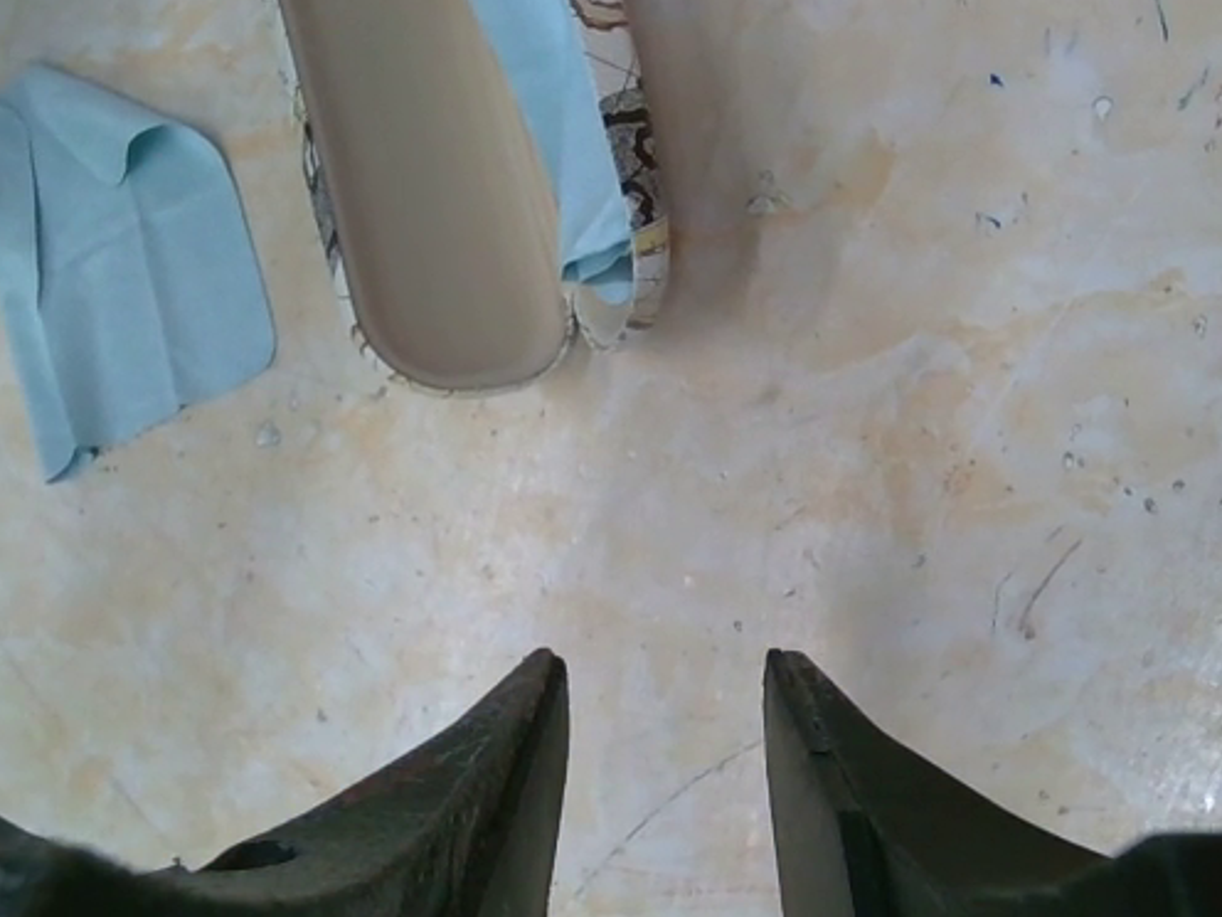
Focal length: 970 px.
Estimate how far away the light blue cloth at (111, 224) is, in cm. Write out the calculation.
Physical size ≈ 11.9 cm
Endpoints: (72, 77), (163, 420)
Size in the image = sqrt((163 - 72)^2 + (420 - 77)^2) = 355 px
Distance = focal length * physical size / size in the image = 970 * 11.9 / 355 = 32.5 cm
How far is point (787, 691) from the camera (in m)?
0.124
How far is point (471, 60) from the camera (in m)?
0.266
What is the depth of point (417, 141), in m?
0.249
